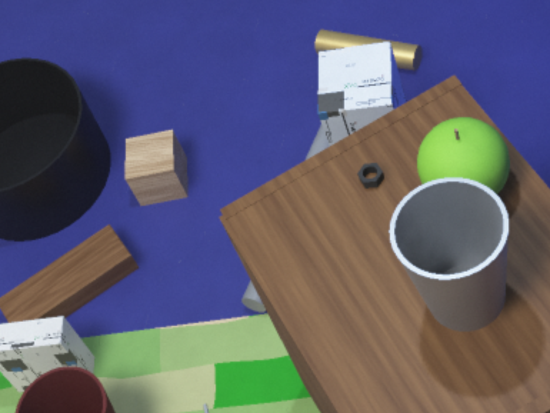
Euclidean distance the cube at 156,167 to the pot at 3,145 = 0.2 m.
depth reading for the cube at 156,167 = 1.3 m.
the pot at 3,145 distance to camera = 1.5 m.
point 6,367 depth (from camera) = 1.2 m.
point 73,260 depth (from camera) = 1.3 m.
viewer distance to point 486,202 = 0.8 m.
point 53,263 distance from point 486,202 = 0.6 m.
